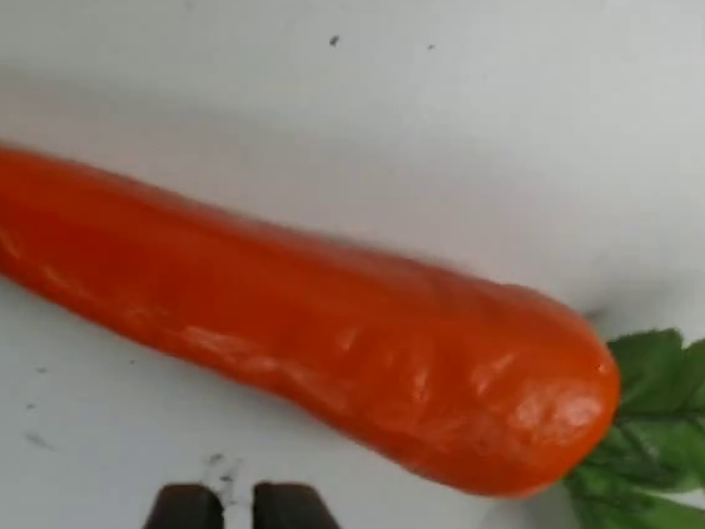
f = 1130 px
[request] Is the distance from the camera to pixel (440,505) greater than the distance to pixel (216,1)?
[reply] yes
[request] At what distance from the camera does pixel (199,146) appear (mm)? Just the number.
[reply] 210
[request] Range to pixel (431,201) (mm)? Just the number.
[reply] 233
[request] Tell me how far into the scene pixel (167,99) sits, measured from the camera. In mm, please. Just the number.
[reply] 205
[request] What depth does the camera see pixel (481,73) at (mm)? Just the number.
[reply] 229
[request] Estimate the distance between the camera and pixel (117,270). In mm, please. Just the number.
[reply] 186
[request] If you measured straight from pixel (440,505) to pixel (481,73) with a ruler, what would you get (mm)? Just the number.
[reply] 96
